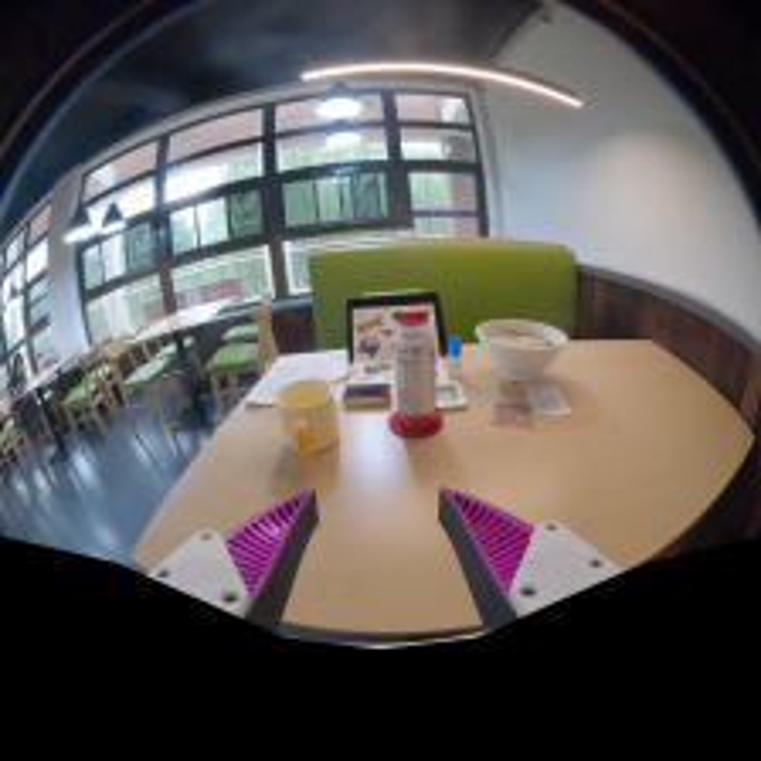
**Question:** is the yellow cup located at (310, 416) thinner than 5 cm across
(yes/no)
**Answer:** no

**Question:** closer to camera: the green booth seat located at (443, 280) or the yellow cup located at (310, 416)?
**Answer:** the yellow cup

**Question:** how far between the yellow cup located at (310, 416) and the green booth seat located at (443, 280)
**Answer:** 100.8 cm

